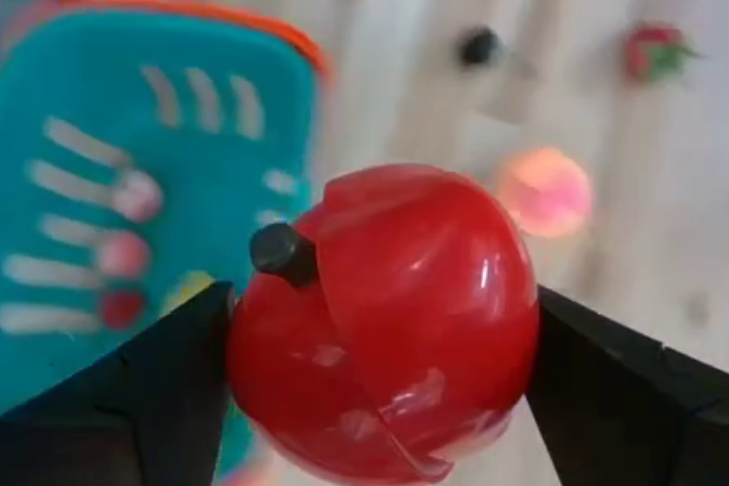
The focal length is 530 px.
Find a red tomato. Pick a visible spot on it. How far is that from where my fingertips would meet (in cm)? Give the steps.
Where the fingertips would meet: at (387, 303), depth ≈ 10.9 cm
Red tomato: at (384, 324), depth ≈ 8.0 cm
Forward = object depth - fingertip depth = 8.0 - 10.9 = -2.9 cm
Right of the fingertips ≈ -0.3 cm
Down from the fingertips ≈ -0.2 cm
Total distance = √(forward² + right² + down²) = √((-2.9)² + (-0.3)² + (-0.2)²) = 2.9 cm
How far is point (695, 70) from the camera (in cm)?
34.3
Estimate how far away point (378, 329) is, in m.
0.08
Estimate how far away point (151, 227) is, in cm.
33.0
